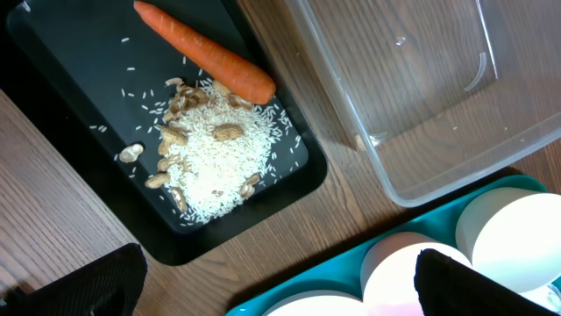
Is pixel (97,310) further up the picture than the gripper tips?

No.

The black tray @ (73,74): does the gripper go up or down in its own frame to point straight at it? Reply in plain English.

In the gripper frame, pointing straight at the black tray @ (73,74) requires the gripper to move up.

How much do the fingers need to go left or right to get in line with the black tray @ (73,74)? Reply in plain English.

I need to move sideways to line up with the black tray @ (73,74), and the move is 18.4 cm left.

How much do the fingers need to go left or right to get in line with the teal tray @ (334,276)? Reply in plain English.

I need to move sideways to line up with the teal tray @ (334,276), and the move is 6.3 cm right.

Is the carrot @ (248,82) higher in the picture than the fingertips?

Yes.

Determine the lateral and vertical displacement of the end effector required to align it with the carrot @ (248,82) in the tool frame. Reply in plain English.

The in-plane displacement from the gripper axis to the carrot @ (248,82) amounts to 2.7 cm left and 2.5 cm up.

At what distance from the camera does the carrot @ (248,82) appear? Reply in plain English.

Relative to the camera, the carrot @ (248,82) sits at a depth of 23.7 cm.

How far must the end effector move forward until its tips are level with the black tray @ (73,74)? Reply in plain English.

The along-axis distance from the fingertips to the black tray @ (73,74) works out to 18.6 cm.

